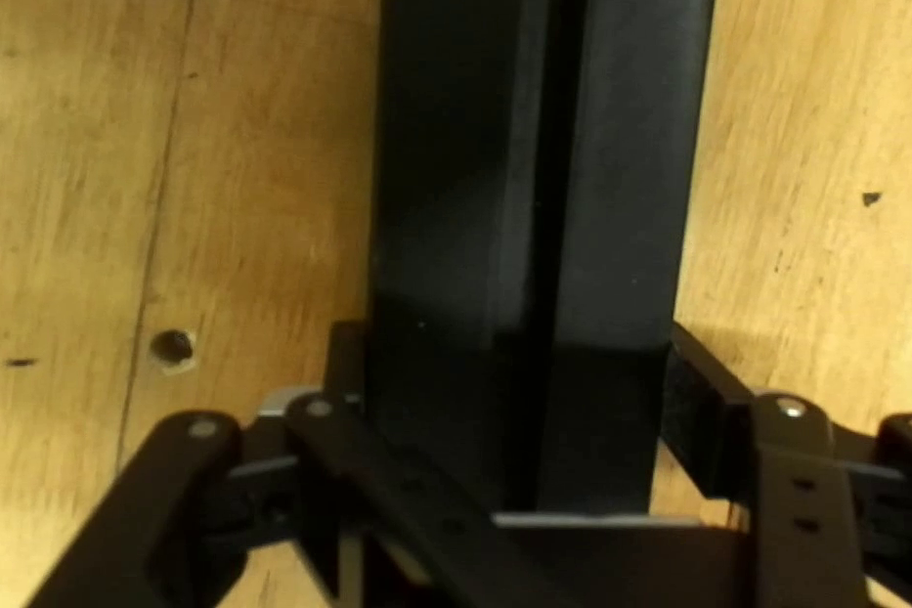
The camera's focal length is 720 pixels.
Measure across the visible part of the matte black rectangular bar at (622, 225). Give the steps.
True size ≈ 2.5 cm
Edge pixels: (561, 217), (682, 233)
Apparent size = √((682 - 561)² + (233 - 217)²) = 122 px
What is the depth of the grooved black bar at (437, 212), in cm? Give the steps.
True size ≈ 2.5 cm
Edge pixels: (375, 210), (502, 216)
Apparent size = √((502 - 375)² + (216 - 210)²) = 127 px
Depth = focal length · true size / apparent size = 720 · 2.5 / 127 = 14.2 cm
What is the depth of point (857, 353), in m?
0.176
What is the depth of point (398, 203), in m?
0.137
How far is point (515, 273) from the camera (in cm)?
14.9
